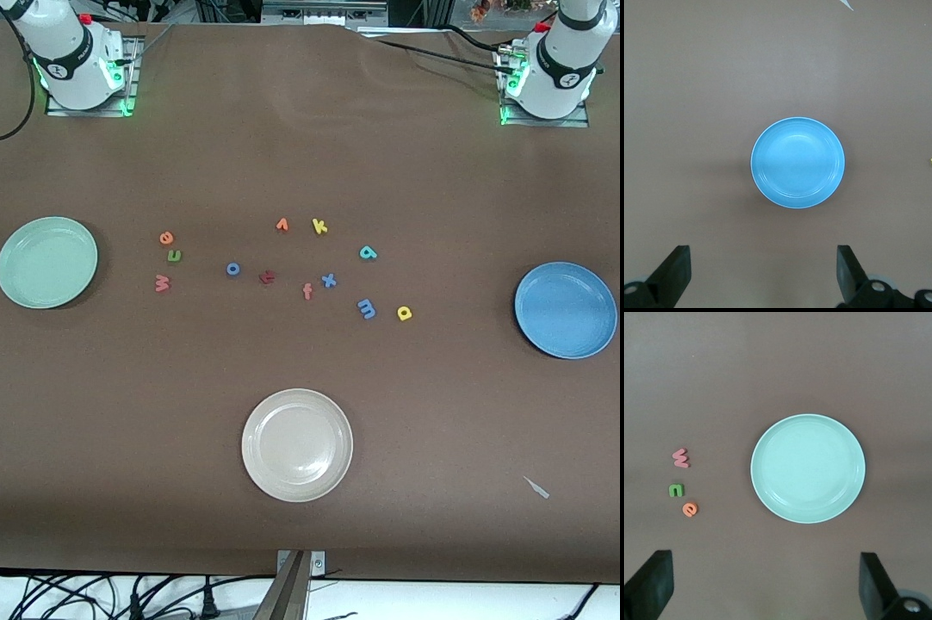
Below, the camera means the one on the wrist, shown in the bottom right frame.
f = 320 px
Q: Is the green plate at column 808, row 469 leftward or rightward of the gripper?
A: right
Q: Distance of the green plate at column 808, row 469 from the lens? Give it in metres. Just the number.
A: 0.572
